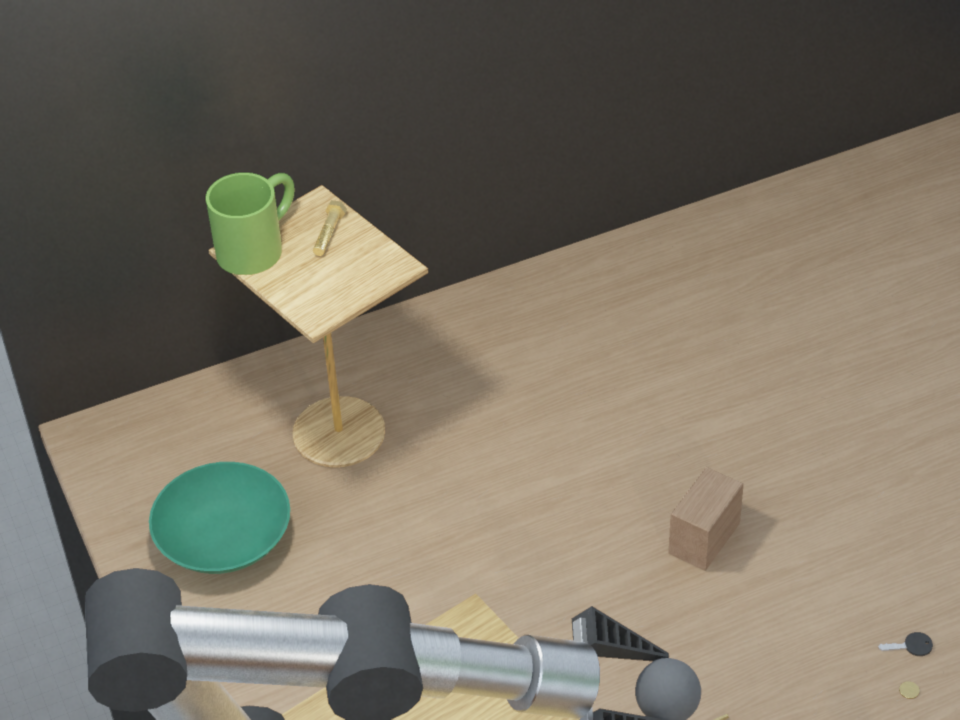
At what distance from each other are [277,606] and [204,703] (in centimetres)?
41.8

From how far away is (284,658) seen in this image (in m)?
1.617

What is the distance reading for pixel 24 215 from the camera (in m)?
2.057

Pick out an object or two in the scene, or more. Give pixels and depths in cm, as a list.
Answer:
- coin (909, 690): 197.6 cm
- bowl (219, 517): 215.3 cm

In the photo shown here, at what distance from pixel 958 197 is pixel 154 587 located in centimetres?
126.5

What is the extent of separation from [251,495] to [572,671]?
1.847 feet

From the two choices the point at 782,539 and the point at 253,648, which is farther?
the point at 782,539

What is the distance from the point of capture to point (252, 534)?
7.007 feet

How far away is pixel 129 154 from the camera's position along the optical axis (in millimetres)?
2063

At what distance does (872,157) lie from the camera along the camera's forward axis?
2.529m

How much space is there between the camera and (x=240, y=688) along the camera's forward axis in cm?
200.5

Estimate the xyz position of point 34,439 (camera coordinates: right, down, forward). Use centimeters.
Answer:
(-50.1, 8.9, 227.2)

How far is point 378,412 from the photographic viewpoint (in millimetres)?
2246

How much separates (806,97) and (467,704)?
2.943 ft

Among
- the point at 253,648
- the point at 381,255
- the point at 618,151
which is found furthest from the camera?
the point at 618,151

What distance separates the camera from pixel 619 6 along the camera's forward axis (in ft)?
7.264

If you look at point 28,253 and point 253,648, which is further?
point 28,253

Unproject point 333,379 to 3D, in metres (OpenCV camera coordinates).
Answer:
(-0.157, 0.021, 2.167)
